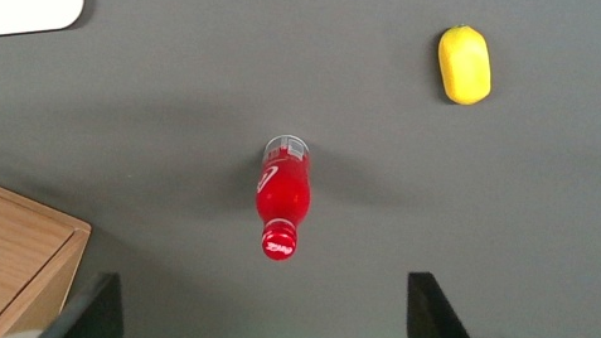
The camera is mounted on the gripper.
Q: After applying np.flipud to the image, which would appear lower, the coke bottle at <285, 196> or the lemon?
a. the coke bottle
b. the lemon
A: b
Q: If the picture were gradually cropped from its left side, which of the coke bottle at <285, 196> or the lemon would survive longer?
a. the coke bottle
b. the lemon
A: b
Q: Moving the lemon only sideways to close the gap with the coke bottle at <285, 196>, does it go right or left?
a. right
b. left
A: b
